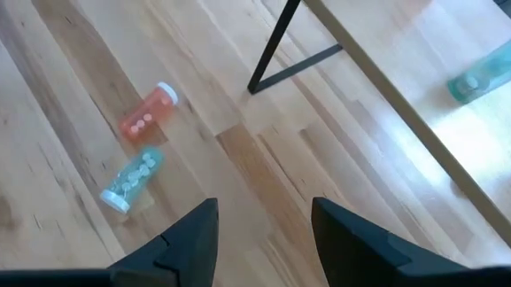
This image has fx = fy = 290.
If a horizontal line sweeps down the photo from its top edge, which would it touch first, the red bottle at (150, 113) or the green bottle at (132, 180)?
The red bottle
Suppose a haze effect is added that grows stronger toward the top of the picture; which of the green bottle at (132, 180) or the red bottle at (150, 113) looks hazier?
The red bottle
